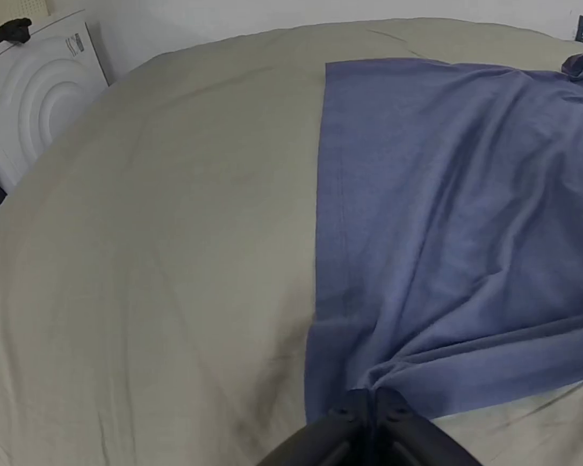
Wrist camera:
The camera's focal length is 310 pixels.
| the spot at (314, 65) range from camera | 18 inches |
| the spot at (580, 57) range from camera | 12 inches |
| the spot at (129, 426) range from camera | 6 inches |
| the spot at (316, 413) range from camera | 5 inches |
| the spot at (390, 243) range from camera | 7 inches |
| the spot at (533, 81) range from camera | 12 inches |
